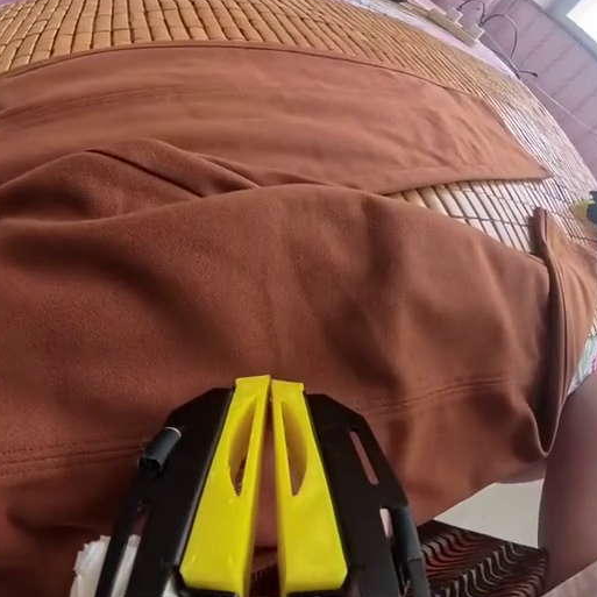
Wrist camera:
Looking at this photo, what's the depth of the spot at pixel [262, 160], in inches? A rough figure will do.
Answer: about 11 in
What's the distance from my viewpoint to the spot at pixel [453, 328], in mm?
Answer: about 238 mm
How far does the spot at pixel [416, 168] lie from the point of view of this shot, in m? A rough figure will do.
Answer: about 0.35 m
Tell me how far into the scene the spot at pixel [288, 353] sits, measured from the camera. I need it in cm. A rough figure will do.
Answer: about 19 cm
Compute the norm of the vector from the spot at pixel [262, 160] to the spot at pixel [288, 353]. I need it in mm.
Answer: about 173 mm
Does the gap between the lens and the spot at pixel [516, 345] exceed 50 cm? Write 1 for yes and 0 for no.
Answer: 0
